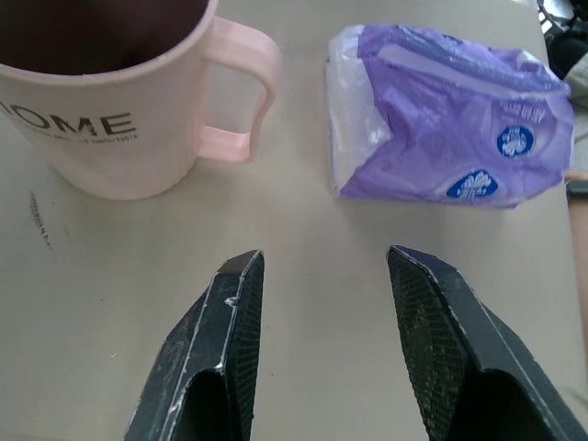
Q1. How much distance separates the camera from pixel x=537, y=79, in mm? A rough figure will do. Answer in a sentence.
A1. That's 185 mm.

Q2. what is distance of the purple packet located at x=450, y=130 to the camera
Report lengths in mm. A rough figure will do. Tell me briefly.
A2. About 170 mm from the camera.

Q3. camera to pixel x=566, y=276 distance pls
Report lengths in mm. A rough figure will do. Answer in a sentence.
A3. The camera is 224 mm from pixel x=566, y=276.

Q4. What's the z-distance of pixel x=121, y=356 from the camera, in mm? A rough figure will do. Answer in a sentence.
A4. That's 155 mm.

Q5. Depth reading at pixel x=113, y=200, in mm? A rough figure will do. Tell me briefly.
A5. 173 mm from the camera.

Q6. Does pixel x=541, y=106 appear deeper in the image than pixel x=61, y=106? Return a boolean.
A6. true

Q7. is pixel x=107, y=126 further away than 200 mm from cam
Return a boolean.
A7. false

